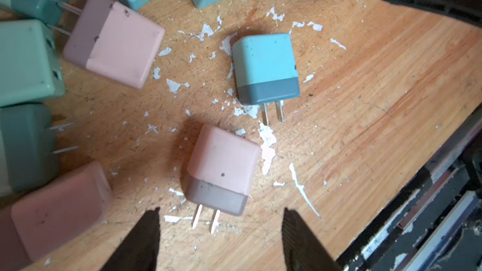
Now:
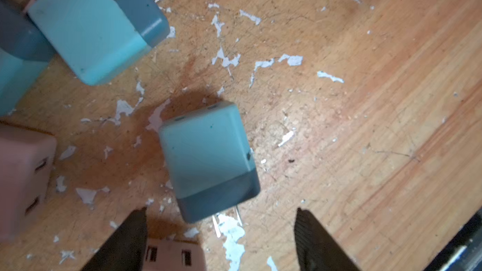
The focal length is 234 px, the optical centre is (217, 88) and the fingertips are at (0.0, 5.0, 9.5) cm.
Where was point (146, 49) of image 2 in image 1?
out of view
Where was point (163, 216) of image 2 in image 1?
[222, 115]
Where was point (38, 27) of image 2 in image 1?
out of view
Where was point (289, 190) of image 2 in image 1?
[308, 116]
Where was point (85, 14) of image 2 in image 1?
out of view
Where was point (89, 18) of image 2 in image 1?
out of view
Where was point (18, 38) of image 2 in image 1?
out of view
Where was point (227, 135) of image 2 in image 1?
[285, 49]
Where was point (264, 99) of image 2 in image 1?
[296, 47]
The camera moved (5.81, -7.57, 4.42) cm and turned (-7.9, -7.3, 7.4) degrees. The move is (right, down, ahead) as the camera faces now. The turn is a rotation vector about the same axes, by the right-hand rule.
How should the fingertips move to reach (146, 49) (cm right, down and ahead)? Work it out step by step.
Same point in image 1: out of view, so can't triangulate
Depth ≈ 10.8 cm
Right of the camera = (x − centre x) × depth / focal length = (146 − 217) × 10.8 / 234 = -3.3 cm
Down from the camera = (y − centre y) × depth / focal length = (49 − 88) × 10.8 / 234 = -1.8 cm
Offset = (right, down, depth) − fingertips = (-3.3, -1.8, 10.8) − (0.0, 5.0, 9.5) = (-3.3, -6.8, 1.3) cm
Between the fingers? no
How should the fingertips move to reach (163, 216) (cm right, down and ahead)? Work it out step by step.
Same point in image 1: (222, 115)
Lens distortion: small
With the camera's turn undone = (222, 115) rotated by (7.9, 7.3, -7.4) degrees = (253, 80)
Parallax in y = 80 − 216 = -136 px
Pixels from centre = 80 − 88 = -8 px
Depth = (focal length × move down − pixels from centre × move ahead) / parallax = (234 × (-7.57) − (-8) × 4.42) / (-136) = (-1771.38 − (-35.36)) / (-136) = -1736.02 / (-136) = 12.8 cm
Right of the camera ≈ -3.0 cm
Down from the camera ≈ 6.6 cm
Offset = (right, down, depth) − fingertips = (-3.0, 6.6, 12.8) − (0.0, 5.0, 9.5) = (-3.0, 1.6, 3.3) cm
Between the fingers? no
